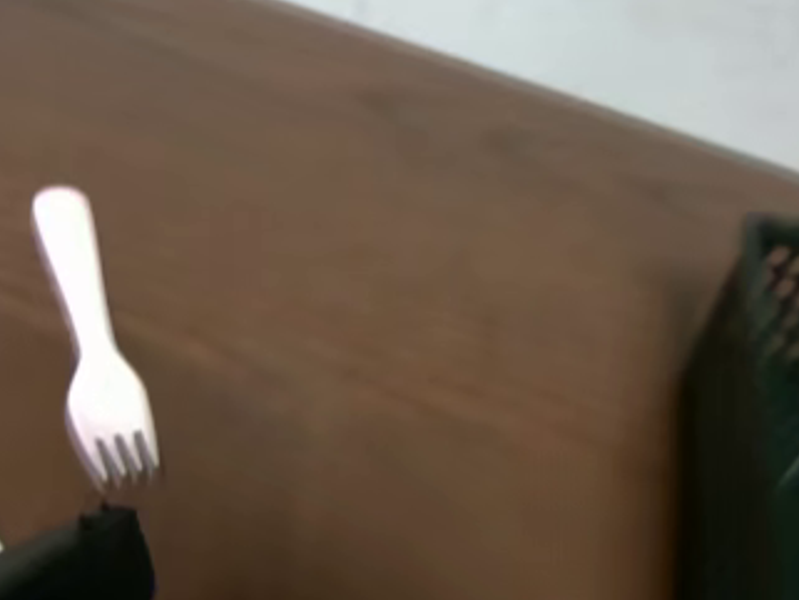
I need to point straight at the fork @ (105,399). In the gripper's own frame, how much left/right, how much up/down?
Left by 0.147 metres, down by 0.100 metres.
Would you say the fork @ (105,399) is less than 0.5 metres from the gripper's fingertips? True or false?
True.
